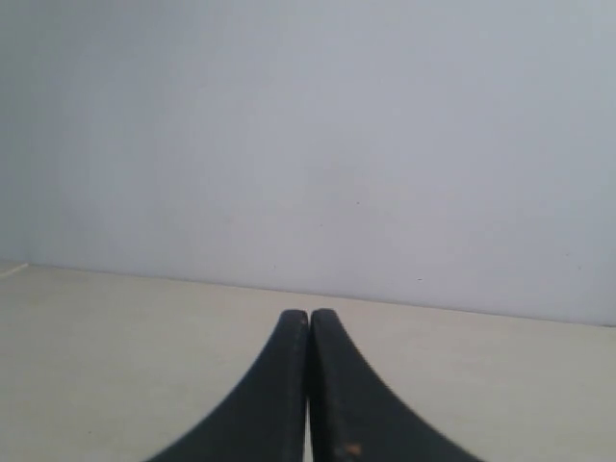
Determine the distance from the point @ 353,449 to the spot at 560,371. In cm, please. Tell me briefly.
That's roughly 62.1 centimetres.
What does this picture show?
It shows a dark gripper tip pointing over an empty, light-coloured surface towards a plain grey backdrop.
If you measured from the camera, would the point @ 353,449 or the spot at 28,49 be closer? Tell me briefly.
The point @ 353,449, by the look of it.
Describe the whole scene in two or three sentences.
A bare, pale beige surface stretches across the lower part of the view, with a plain bluish-grey upright panel or wall behind it. A dark, pointed shape with a narrow split down its middle, likely the gripper, rises from the bottom edge. Nothing else stands out clearly on the surface.
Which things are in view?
A pale beige surface, a plain bluish-grey backdrop and a dark, pointed gripper.
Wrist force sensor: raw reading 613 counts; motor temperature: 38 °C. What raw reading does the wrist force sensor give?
The wrist force sensor reads 613 counts.
